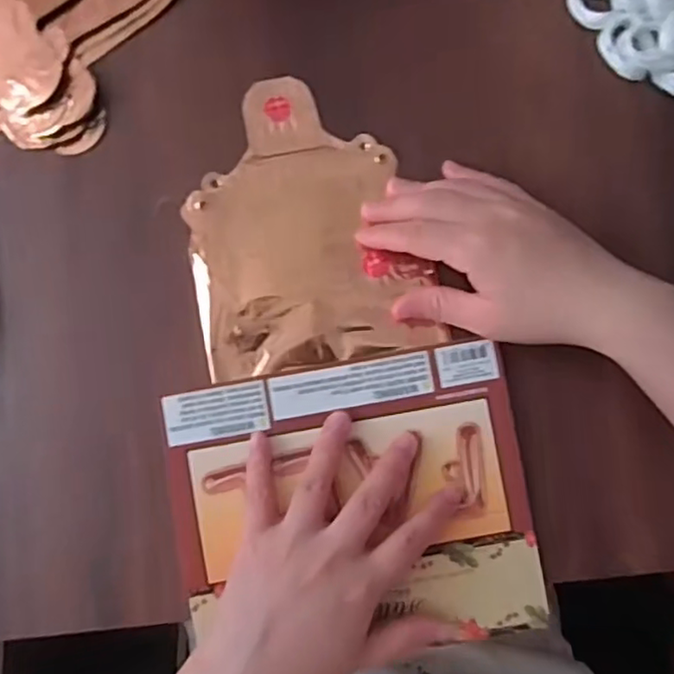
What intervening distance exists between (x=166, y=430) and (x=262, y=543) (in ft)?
0.276

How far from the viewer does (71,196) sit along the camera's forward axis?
0.372m

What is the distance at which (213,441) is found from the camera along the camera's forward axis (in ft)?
1.139

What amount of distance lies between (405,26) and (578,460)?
27.1cm

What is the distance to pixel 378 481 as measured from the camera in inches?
12.79

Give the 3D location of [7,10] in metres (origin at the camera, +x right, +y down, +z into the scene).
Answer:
(-0.189, -0.184, 0.380)

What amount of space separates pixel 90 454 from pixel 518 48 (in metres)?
0.339

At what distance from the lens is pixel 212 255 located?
1.200ft

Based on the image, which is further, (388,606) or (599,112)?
(599,112)

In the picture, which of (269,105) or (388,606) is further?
(269,105)

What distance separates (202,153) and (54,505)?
216 mm

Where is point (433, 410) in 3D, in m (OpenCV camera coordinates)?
(0.053, 0.043, 0.350)

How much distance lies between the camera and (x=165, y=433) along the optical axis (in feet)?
1.138

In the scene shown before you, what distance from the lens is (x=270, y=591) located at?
0.990 ft

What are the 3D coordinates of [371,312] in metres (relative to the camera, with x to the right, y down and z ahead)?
(0.019, -0.012, 0.361)

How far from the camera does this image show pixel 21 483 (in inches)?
13.59

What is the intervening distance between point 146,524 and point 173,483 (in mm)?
28

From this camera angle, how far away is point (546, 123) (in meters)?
0.380

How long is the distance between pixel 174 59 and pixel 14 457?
24.7 cm

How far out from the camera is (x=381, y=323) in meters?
0.360
